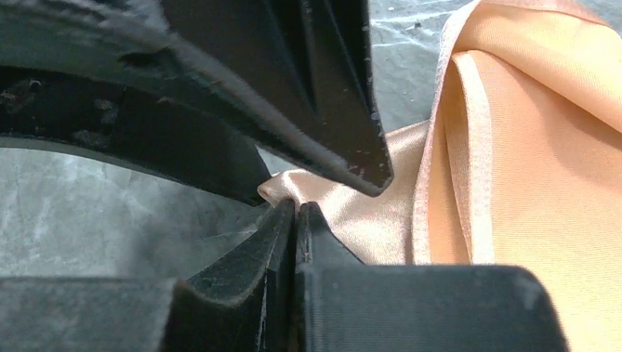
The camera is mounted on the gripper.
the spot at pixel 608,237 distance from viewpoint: 4.9 in
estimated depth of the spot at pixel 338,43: 4.1 in
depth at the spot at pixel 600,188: 5.1 in
